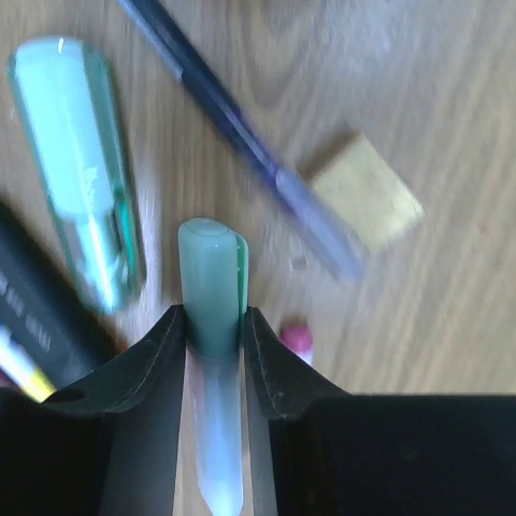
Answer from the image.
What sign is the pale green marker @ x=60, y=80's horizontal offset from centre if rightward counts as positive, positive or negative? negative
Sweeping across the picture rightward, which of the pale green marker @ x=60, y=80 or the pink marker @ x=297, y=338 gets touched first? the pale green marker
